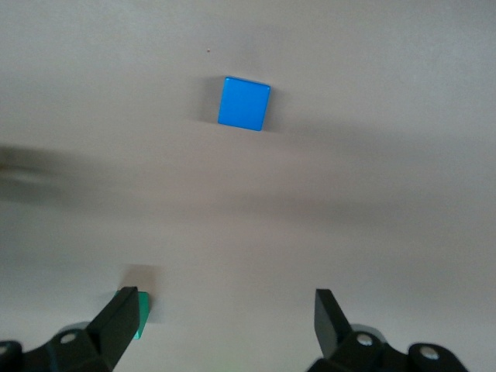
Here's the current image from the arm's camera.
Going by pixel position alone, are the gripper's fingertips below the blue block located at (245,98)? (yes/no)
yes
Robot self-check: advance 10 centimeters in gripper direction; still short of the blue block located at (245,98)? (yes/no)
yes
